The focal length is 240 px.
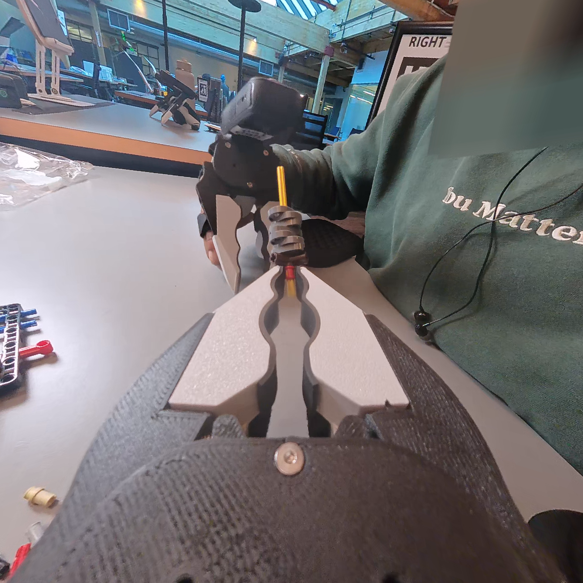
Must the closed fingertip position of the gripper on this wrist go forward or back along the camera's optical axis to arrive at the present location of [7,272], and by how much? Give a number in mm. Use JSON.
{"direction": "forward", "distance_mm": 83}

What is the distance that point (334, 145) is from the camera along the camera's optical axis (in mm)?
461

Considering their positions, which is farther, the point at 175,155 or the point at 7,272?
the point at 175,155

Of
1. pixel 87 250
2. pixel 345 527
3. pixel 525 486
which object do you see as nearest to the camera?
pixel 345 527

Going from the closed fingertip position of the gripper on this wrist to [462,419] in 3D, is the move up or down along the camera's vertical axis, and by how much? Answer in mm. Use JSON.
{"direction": "down", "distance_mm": 47}

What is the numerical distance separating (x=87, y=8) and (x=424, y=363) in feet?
25.983

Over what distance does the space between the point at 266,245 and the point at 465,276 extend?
0.207m

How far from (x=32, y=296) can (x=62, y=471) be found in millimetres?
168

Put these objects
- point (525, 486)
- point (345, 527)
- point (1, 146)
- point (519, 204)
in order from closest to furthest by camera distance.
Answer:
point (345, 527) < point (525, 486) < point (519, 204) < point (1, 146)

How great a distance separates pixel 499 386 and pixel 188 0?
7547mm

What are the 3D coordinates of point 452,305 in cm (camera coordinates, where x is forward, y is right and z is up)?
(25.4, 16.8, -1.4)

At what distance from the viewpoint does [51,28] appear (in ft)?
2.570

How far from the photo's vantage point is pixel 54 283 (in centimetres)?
23.7

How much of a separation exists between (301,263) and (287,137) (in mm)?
137

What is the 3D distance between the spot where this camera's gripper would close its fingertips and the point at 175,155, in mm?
611

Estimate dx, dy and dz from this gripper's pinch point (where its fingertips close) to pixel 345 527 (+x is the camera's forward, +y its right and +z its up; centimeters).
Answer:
(-11.1, 0.9, -5.4)

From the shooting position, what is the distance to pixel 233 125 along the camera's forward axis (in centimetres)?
22.1

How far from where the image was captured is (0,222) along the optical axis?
30.2cm

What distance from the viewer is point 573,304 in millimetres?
184

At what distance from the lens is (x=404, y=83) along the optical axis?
13.65 inches

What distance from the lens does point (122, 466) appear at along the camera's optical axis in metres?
0.052

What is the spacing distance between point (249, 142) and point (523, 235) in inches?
10.58

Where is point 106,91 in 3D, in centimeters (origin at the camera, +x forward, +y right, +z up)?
(424.1, -321.4, 346.2)

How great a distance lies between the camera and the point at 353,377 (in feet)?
0.235

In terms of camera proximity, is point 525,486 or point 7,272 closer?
point 525,486

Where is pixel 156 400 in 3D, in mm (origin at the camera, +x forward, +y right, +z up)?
(65, -36, -29)
